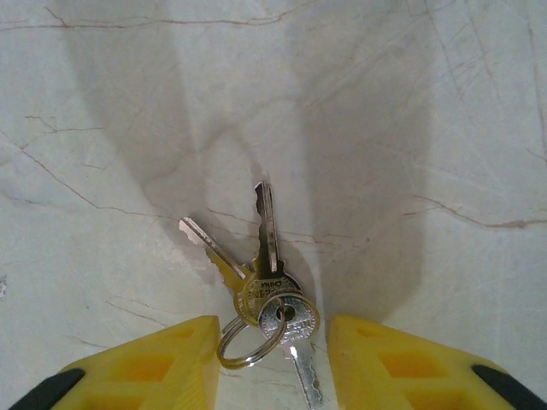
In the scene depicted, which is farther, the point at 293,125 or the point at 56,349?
the point at 56,349

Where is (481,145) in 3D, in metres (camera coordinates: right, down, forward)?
(0.048, -0.014, 0.075)

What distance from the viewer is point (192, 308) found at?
0.333 feet

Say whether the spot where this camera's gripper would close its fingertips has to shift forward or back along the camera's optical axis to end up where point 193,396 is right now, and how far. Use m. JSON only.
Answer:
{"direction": "back", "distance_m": 0.027}

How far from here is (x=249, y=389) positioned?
10.3 cm

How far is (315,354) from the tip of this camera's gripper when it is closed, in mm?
14

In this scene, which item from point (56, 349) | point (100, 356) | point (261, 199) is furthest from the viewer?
point (56, 349)

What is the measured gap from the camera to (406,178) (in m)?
0.080

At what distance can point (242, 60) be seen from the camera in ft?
0.272

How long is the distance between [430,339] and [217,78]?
8.7 cm

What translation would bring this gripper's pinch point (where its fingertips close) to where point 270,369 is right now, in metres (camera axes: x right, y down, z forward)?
(-0.001, 0.014, 0.007)

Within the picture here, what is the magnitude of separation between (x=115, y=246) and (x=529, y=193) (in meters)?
0.111

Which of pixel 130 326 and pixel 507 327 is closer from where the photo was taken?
pixel 507 327

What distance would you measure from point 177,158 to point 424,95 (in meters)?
0.064

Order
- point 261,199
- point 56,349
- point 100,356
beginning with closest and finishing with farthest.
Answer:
point 100,356 → point 261,199 → point 56,349

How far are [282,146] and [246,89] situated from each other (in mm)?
17

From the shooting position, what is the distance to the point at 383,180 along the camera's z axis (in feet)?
0.267

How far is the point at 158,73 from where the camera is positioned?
8.8cm

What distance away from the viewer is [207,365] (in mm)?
78

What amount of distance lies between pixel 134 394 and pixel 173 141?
0.061 metres

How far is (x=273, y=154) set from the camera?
86 mm

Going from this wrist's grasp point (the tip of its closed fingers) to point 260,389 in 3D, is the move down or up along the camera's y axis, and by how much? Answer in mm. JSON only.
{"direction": "down", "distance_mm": 21}

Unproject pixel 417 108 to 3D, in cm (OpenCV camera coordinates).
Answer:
(3.4, -2.2, 7.6)

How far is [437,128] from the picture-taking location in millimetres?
76

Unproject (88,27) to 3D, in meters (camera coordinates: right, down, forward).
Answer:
(-0.049, -0.048, 0.090)

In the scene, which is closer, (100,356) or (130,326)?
(100,356)

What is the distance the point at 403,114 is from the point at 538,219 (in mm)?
39
